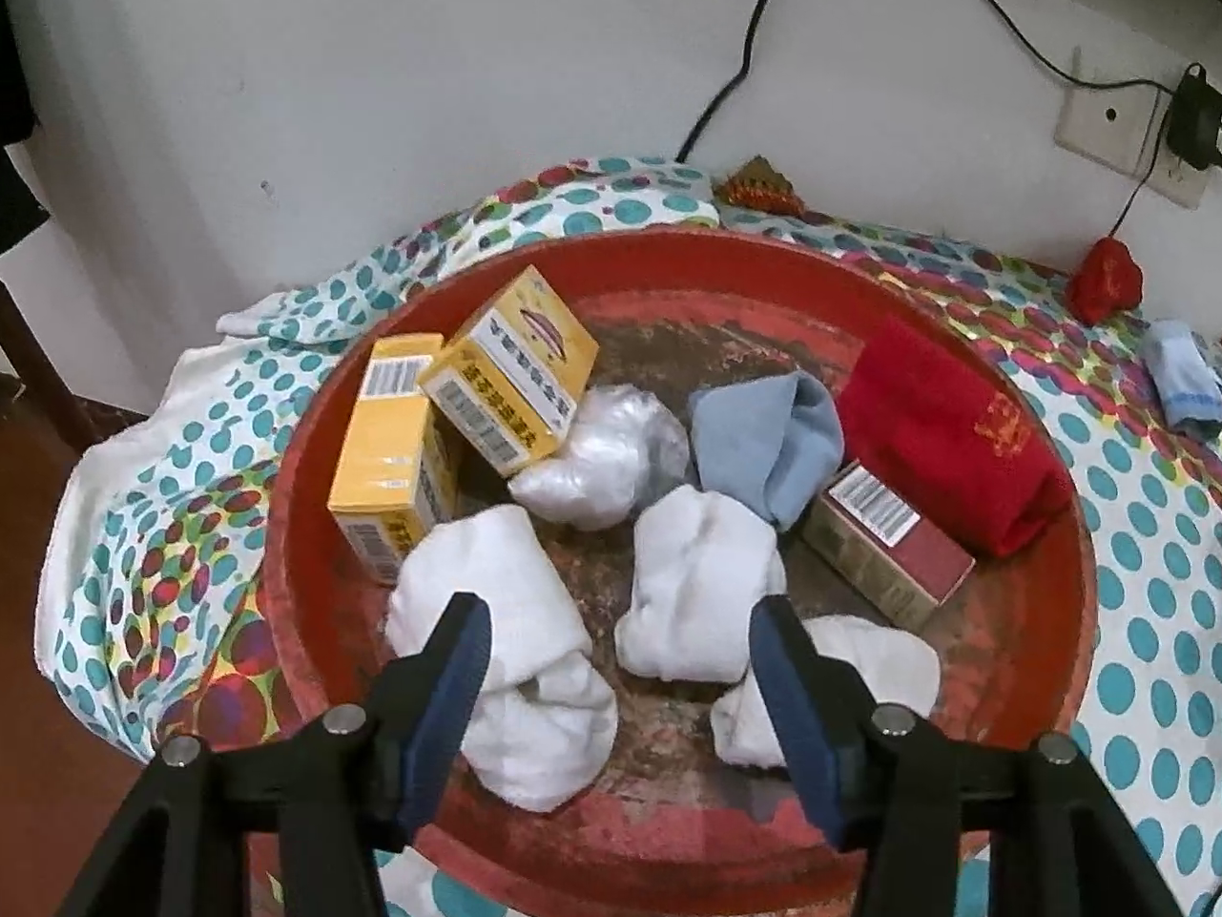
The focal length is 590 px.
Query: Does the yellow box located at (508,381) stretch wider than 7 centimetres?
Result: no
